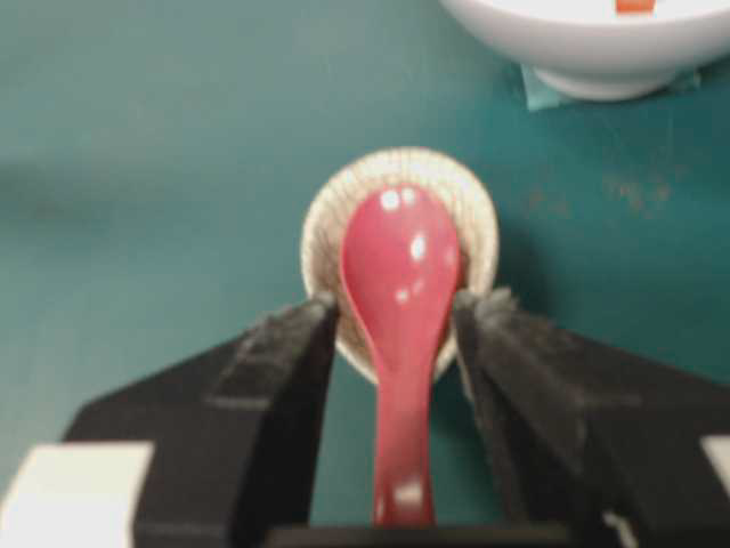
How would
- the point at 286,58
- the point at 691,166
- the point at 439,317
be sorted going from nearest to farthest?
the point at 439,317, the point at 691,166, the point at 286,58

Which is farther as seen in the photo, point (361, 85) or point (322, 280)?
point (361, 85)

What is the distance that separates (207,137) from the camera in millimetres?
318

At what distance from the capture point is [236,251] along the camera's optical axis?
27.8 cm

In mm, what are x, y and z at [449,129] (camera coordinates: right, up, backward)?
(35, 62, -294)

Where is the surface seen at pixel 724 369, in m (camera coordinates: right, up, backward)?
(0.106, -0.025, -0.216)

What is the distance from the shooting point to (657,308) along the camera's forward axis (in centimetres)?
23.2

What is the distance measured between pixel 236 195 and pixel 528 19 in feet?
0.430

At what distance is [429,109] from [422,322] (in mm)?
118

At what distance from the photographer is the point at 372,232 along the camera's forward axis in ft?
0.800

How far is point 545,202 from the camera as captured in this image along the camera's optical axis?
264mm

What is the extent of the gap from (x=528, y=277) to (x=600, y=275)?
2.3 centimetres

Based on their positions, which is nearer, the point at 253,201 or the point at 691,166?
the point at 691,166

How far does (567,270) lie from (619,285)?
1.7 centimetres

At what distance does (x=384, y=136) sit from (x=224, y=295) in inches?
3.63

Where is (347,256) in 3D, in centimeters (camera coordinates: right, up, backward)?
(-0.4, 0.9, -24.1)

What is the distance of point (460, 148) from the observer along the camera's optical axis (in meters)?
0.287

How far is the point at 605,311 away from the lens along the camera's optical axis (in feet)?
0.771

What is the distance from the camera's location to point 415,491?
173 millimetres

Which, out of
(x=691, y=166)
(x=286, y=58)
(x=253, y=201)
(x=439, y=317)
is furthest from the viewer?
(x=286, y=58)

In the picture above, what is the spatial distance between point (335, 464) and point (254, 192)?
12.1cm

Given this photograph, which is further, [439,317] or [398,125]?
[398,125]

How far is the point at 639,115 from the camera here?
0.280m
